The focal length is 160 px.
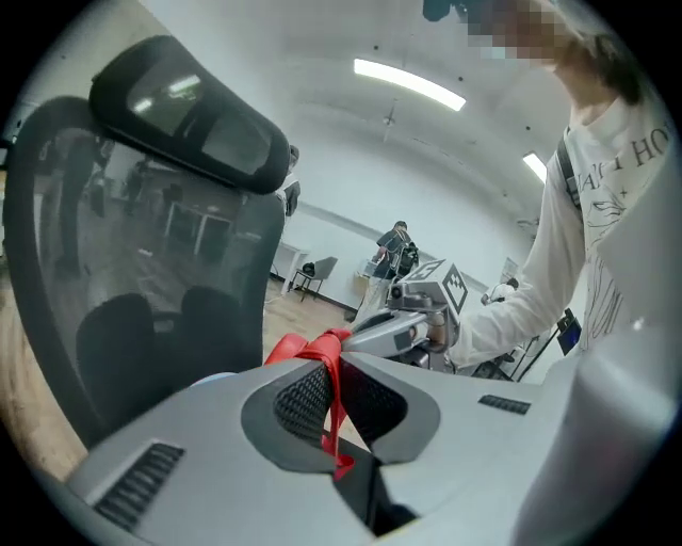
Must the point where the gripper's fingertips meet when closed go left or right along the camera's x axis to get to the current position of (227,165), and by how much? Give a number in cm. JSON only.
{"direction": "left", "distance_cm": 21.0}

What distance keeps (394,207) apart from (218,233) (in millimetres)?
2789

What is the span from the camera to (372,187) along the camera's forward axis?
8.260ft

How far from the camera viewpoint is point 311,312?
88.62 inches

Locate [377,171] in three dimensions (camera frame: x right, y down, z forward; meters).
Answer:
(0.683, -1.768, 2.462)

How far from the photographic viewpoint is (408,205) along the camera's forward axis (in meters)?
2.527

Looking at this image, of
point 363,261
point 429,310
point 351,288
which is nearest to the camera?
point 429,310

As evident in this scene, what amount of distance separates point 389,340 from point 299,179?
3041 mm

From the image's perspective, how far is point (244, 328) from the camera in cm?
33.7

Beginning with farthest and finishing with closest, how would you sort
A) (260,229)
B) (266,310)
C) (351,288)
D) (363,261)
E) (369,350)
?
(351,288), (363,261), (266,310), (260,229), (369,350)

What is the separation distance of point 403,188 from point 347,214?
1.088 metres

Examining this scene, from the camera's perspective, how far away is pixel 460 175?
233.2 centimetres

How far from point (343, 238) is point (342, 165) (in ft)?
4.210

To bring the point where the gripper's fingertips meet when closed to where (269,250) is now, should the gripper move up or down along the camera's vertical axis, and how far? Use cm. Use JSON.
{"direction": "up", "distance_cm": 11.2}

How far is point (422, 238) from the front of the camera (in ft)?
8.529

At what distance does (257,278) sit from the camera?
36.5 centimetres

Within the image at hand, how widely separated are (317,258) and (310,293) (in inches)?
25.41

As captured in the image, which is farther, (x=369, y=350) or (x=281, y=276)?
(x=281, y=276)

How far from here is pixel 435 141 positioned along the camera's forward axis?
190.5 centimetres

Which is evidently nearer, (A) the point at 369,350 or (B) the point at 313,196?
(A) the point at 369,350

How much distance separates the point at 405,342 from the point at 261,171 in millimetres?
383

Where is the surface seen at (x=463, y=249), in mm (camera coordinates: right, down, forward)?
(2332, -457, 2550)

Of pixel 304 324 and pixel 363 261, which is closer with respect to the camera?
pixel 304 324

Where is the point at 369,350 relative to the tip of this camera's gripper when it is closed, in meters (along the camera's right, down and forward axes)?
(0.023, 0.023, 0.039)

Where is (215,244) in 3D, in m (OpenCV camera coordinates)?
(-0.229, -0.054, 0.257)

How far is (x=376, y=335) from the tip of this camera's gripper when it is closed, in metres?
0.054

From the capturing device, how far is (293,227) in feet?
9.107
